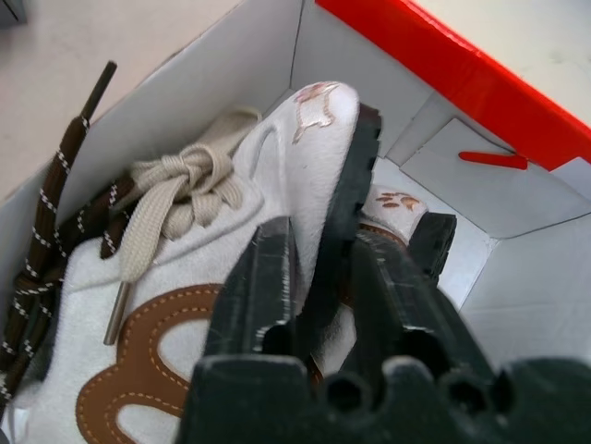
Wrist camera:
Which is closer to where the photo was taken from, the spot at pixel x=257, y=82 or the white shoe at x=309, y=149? The white shoe at x=309, y=149
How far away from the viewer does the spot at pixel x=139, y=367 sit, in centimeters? 10.2 centimeters
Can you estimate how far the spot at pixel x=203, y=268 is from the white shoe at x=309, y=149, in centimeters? 4.8 centimeters
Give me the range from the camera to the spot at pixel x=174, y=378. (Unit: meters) 0.103 meters
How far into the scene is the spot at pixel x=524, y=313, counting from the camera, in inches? 5.8 inches
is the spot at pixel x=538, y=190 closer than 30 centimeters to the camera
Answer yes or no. Yes
